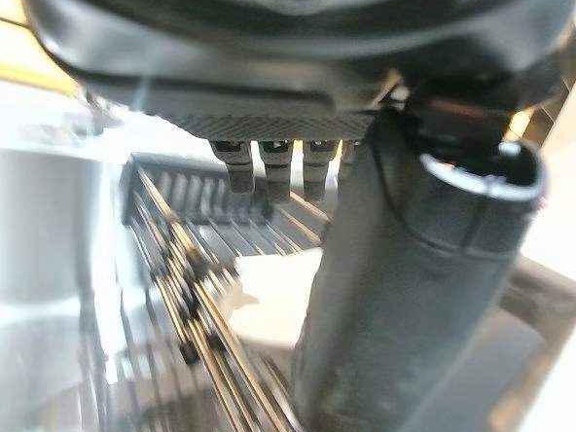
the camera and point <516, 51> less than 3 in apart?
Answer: Yes.
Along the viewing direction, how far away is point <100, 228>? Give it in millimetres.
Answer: 336
